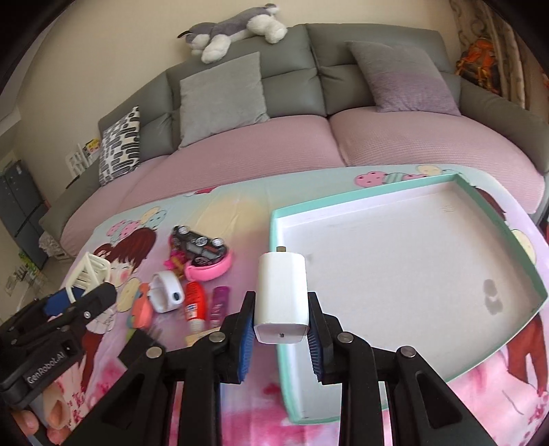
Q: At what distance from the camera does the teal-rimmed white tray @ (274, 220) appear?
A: 251 mm
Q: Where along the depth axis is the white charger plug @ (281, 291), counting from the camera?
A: 101 mm
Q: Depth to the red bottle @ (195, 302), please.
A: 217 mm
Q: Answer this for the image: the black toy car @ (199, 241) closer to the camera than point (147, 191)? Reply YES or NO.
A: YES
